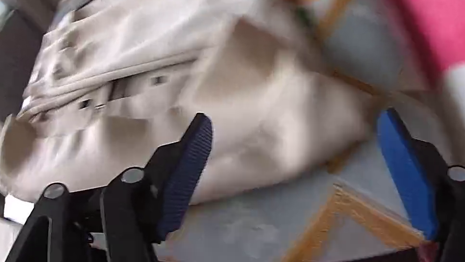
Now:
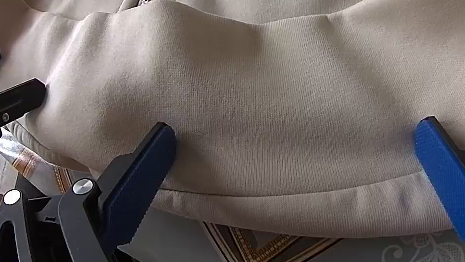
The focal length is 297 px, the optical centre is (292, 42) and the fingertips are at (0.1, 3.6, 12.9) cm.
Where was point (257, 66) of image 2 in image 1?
[146, 140]
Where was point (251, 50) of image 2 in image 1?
[142, 132]
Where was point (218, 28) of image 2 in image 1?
[127, 125]
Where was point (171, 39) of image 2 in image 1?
[109, 135]
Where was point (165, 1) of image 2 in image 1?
[106, 116]
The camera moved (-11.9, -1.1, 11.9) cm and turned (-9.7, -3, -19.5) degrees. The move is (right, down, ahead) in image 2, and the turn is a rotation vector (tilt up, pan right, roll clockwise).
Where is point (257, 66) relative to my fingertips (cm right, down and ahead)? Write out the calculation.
In image 1: (146, 140)
Lens distortion: too large to triangulate
Depth by eye ≈ 12.7 cm
Right of the camera = (x - centre x) · depth / focal length = (257 - 292) · 12.7 / 297 = -1.5 cm
Down from the camera = (y - centre y) · depth / focal length = (66 - 42) · 12.7 / 297 = 1.0 cm
Offset = (right, down, depth) - fingertips = (-1.5, 1.0, 12.7) - (0.1, 3.6, 12.9) = (-1.6, -2.6, -0.2) cm
Between the fingers? no
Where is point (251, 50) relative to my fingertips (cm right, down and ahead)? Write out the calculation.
In image 1: (142, 132)
Lens distortion: too large to triangulate
Depth by eye ≈ 13.2 cm
Right of the camera = (x - centre x) · depth / focal length = (251 - 292) · 13.2 / 297 = -1.8 cm
Down from the camera = (y - centre y) · depth / focal length = (50 - 42) · 13.2 / 297 = 0.4 cm
Offset = (right, down, depth) - fingertips = (-1.8, 0.4, 13.2) - (0.1, 3.6, 12.9) = (-1.9, -3.2, 0.3) cm
Between the fingers? no
